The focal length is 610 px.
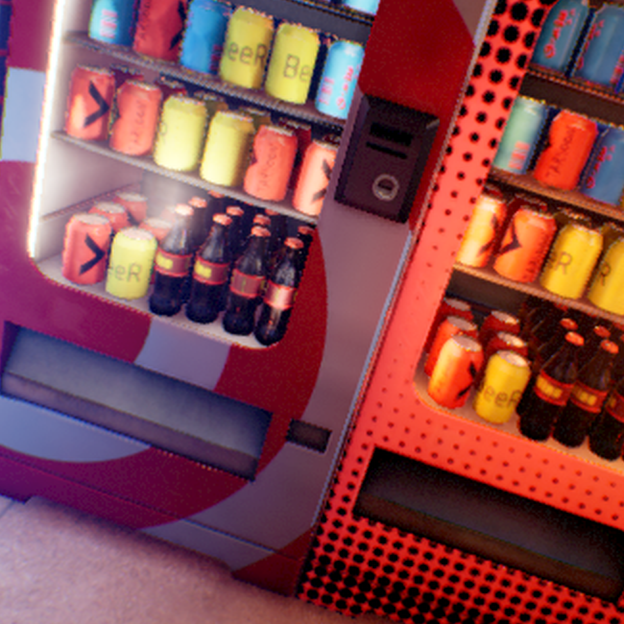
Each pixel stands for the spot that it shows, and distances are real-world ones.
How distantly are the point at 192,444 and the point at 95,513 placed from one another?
0.44m

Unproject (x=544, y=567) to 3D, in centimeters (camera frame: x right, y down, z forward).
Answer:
(69, 74, 182)

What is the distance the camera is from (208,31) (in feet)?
5.19

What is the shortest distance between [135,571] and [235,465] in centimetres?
45

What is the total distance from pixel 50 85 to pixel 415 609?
6.06 feet

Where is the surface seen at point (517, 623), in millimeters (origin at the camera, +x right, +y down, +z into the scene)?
(633, 935, 1899)

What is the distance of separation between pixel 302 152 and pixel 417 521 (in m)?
1.15

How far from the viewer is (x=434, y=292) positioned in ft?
5.13

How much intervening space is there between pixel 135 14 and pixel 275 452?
4.21 feet

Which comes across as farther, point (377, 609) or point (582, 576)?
point (377, 609)

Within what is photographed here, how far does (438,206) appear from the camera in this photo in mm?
1478

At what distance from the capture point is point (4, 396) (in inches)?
78.3

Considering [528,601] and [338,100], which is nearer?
[338,100]

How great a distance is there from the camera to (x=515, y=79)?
133cm

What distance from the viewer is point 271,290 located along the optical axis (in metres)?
1.77

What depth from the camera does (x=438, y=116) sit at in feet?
4.55

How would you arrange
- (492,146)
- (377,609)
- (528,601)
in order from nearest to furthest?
(492,146), (528,601), (377,609)

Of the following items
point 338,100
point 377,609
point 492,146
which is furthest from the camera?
point 377,609

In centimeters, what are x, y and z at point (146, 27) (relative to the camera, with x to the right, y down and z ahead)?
(-43, -76, 161)

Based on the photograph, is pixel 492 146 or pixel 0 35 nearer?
pixel 492 146

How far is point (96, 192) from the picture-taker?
2.12 m

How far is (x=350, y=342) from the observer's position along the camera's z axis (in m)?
1.66

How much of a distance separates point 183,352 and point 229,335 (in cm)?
14
